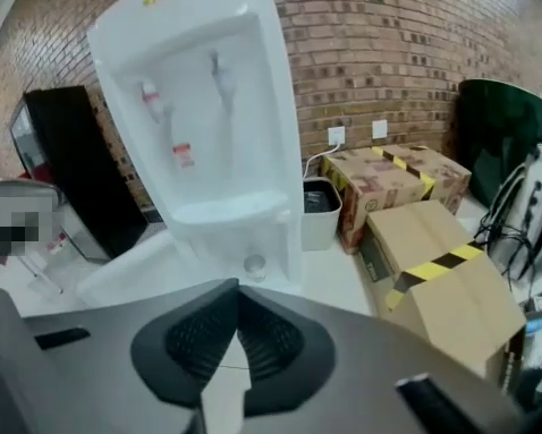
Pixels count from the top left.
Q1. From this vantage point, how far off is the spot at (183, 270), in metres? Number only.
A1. 0.426

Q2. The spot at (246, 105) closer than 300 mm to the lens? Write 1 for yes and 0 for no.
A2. 1

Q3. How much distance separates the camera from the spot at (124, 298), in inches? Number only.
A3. 12.5

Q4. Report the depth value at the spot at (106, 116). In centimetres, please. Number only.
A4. 58.0

